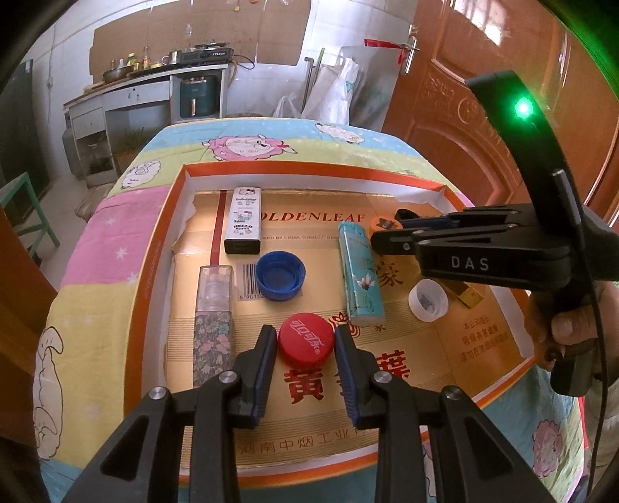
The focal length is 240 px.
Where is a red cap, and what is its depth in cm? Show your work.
Location: (306, 341)
Opposite edges: (285, 319), (326, 360)
Apparent size = √((326 - 285)² + (360 - 319)²) = 58 px
True size ≈ 2.9 cm
Distance = focal length × true size / apparent size = 240 × 2.9 / 58 = 12.0 cm
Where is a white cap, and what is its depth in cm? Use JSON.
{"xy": [428, 303], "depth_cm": 16.1}
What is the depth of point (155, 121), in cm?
121.8
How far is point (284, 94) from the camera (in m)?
1.498
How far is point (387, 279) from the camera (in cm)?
17.0
